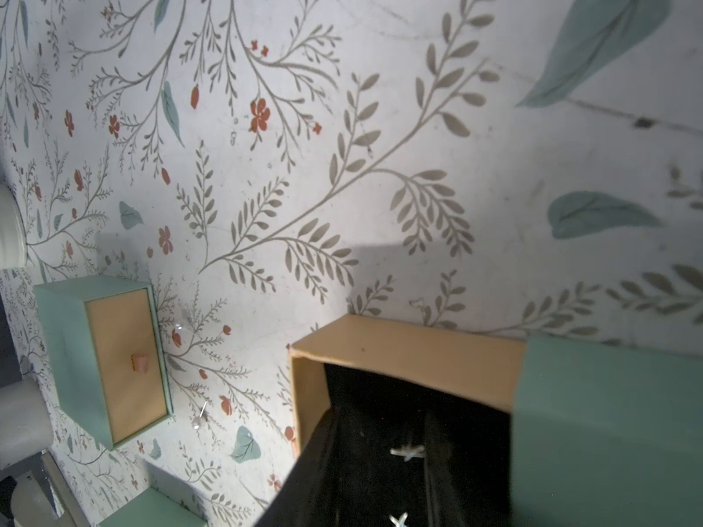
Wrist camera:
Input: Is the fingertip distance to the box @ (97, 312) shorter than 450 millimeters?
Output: yes
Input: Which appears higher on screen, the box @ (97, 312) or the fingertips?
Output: the box @ (97, 312)
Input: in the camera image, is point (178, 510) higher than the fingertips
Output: no
